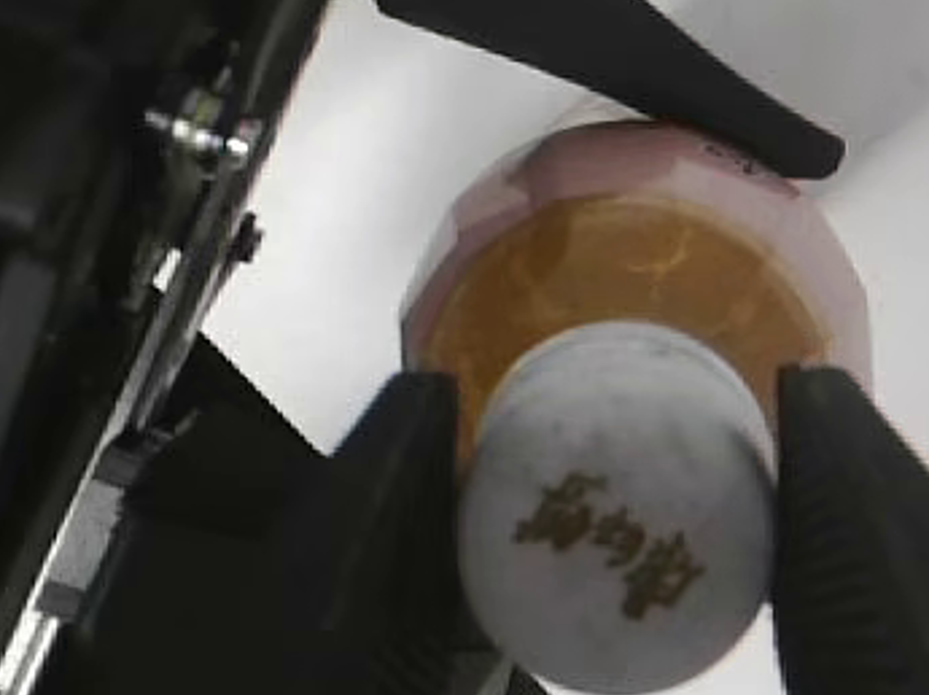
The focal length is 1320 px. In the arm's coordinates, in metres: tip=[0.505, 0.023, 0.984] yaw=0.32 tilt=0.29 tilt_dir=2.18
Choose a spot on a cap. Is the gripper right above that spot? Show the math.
Cap: pixel (615, 507)
Going straight down, the gripper lands at: (621, 470)
Offset right in the image ≈ 0.000 m
Offset up in the image ≈ -0.001 m
Image right, in the arm's axes = (cos(yaw), sin(yaw)) = (cos(0.32), sin(0.32)) = (0.949, 0.315)
Image up, in the arm's axes = (-sin(yaw), cos(yaw)) = (-0.315, 0.949)
Move = offset right × image right + offset up × image up = 0.000 × (0.949, 0.315) + (-0.001) × (-0.315, 0.949) = (0.000, -0.001) m
Target = tip + move = (0.505, 0.023) + (0.000, -0.001) = (0.505, 0.022) m
Length of the move = √(0.000² + (-0.001)²) = 0.001 m
Lined up (within 0.02 m)? 0.001 < 0.02, so yes
